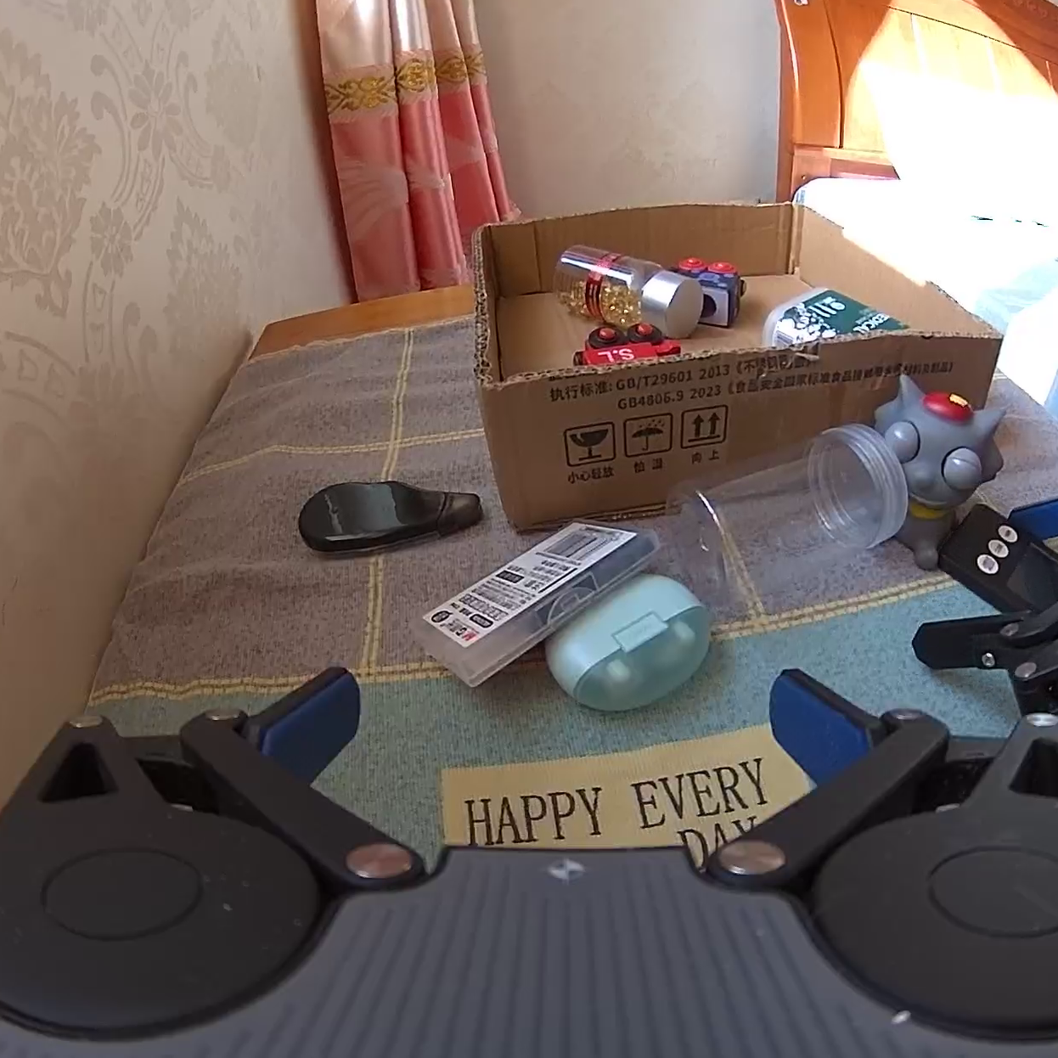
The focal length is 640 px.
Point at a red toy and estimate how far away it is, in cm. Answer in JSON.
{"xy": [607, 343], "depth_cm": 31.8}
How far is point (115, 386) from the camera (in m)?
0.28
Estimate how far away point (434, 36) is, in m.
0.76
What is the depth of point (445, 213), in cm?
85.4
